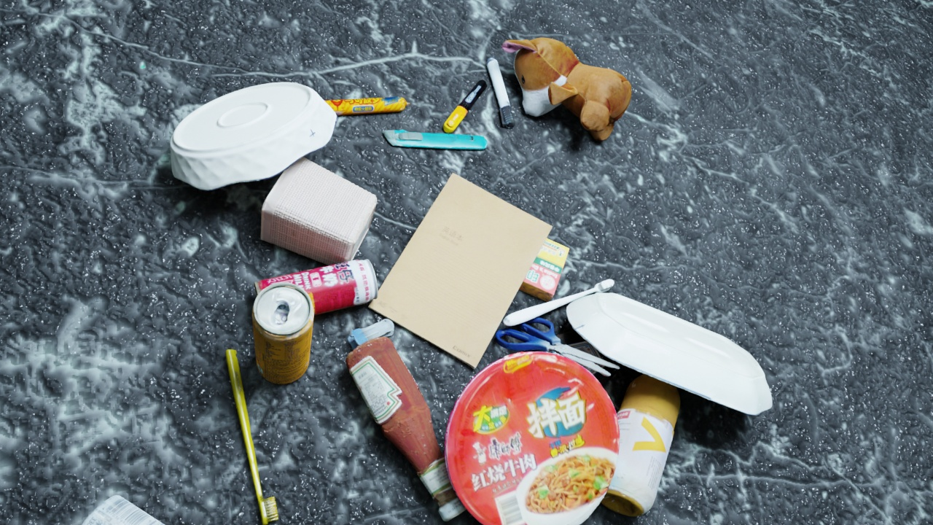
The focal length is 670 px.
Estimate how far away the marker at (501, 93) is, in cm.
102.1
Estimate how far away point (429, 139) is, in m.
0.945
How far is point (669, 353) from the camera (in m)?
0.793
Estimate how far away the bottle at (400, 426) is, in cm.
72.4
